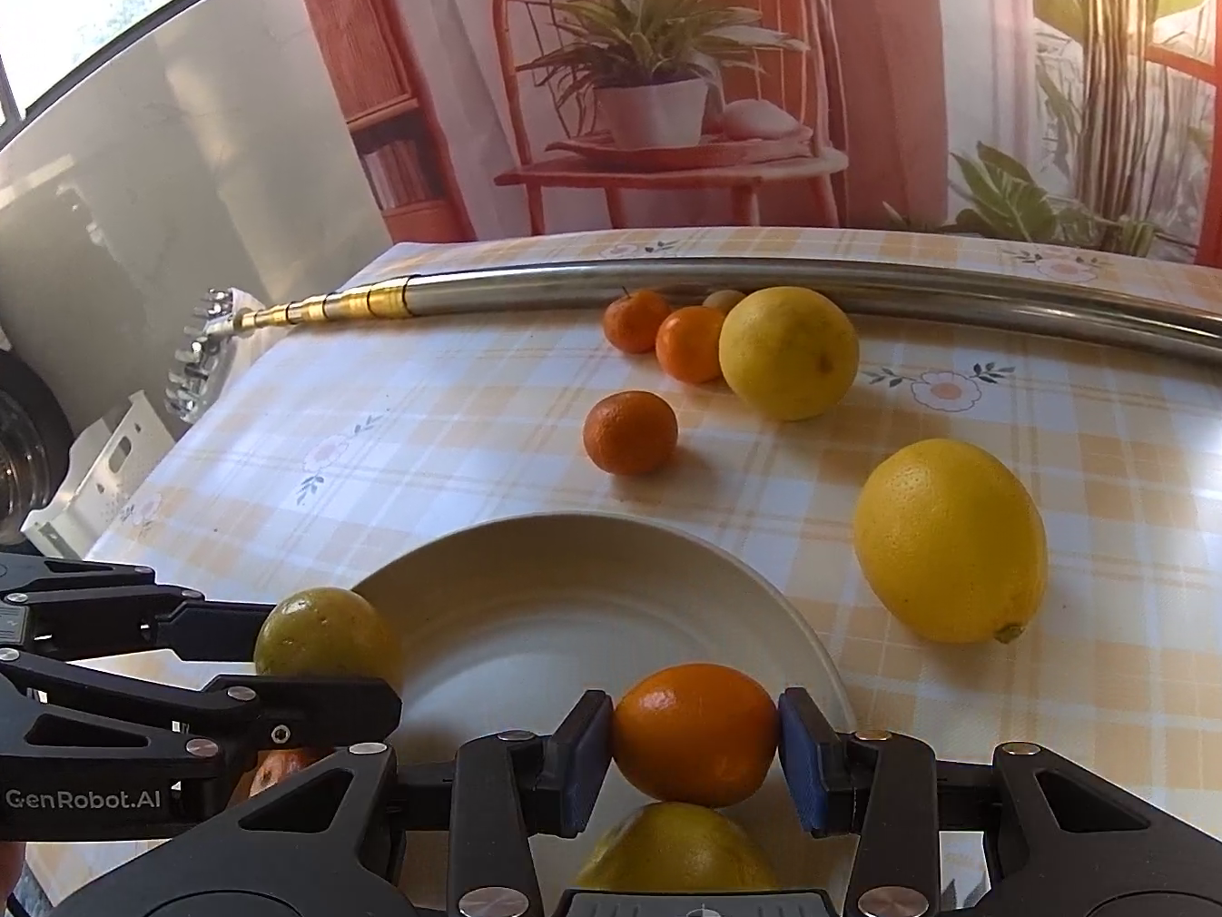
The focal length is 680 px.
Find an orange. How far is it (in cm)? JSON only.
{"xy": [693, 734], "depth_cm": 12.3}
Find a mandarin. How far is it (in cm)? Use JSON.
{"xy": [688, 336], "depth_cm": 28.7}
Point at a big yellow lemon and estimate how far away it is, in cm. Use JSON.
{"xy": [950, 545], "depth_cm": 16.6}
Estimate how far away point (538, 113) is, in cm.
69.8
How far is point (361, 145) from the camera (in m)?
0.792
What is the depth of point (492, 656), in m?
0.217
